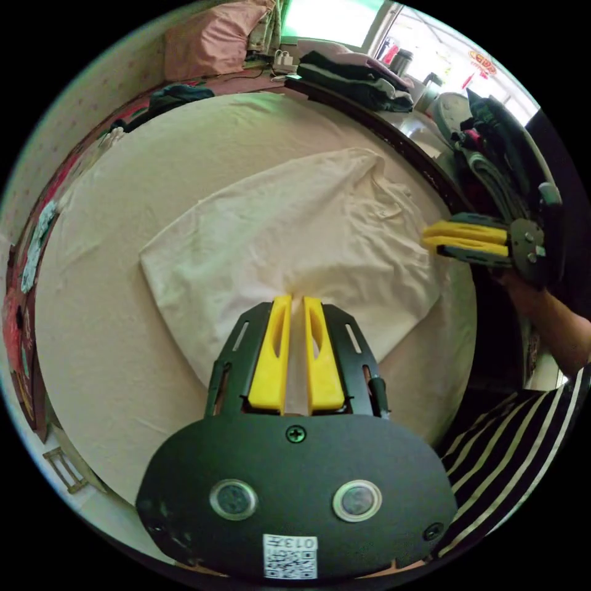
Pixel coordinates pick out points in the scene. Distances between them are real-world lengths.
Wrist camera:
The distance separating pixel column 308, row 149 and pixel column 394, row 184 is roughly 0.140 metres.
Along the camera's viewing axis, pixel column 394, row 184 is 0.205 metres out.
Looking through the camera, pixel column 202, row 172 is about 0.169 metres away.
Of pixel column 308, row 149 and pixel column 165, row 253, the one nearer the lens is pixel column 165, row 253.
The z-distance from the camera to pixel column 250, row 198 is 0.153 metres.
Relative to pixel column 177, row 342, pixel column 247, row 147 is further back by 0.057 metres.
